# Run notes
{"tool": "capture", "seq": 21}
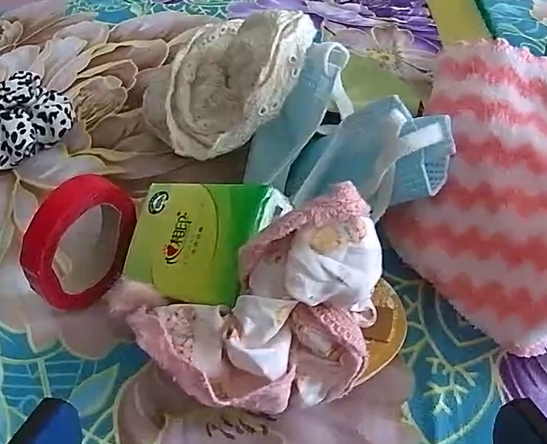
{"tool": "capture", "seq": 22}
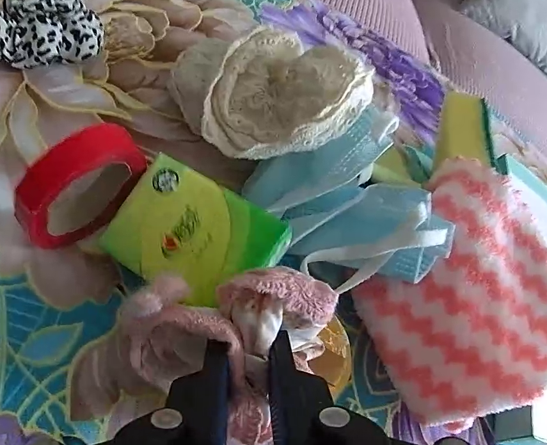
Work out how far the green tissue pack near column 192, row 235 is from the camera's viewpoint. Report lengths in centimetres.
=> 14.0 centimeters
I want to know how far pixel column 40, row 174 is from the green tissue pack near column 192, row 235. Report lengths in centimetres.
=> 5.9 centimeters
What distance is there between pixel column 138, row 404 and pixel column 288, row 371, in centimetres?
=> 7.0 centimeters
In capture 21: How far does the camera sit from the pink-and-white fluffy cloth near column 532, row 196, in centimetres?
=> 15.0 centimeters
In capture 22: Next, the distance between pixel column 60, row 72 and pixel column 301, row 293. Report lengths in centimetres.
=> 18.0 centimeters
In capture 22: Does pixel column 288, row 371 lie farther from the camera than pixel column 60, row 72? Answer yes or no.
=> no
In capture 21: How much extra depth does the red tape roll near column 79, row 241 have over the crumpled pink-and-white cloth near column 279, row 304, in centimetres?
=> 8.6 centimeters
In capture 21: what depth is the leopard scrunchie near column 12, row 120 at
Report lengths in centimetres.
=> 23.7 centimeters
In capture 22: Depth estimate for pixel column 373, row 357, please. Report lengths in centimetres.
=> 18.3 centimeters
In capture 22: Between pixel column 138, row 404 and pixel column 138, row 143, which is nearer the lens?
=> pixel column 138, row 404
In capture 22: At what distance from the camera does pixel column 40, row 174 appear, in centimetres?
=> 11.7 centimeters
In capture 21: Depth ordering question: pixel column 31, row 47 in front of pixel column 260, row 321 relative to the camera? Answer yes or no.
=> no
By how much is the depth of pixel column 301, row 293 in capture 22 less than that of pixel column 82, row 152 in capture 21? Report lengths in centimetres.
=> 14.2 centimeters
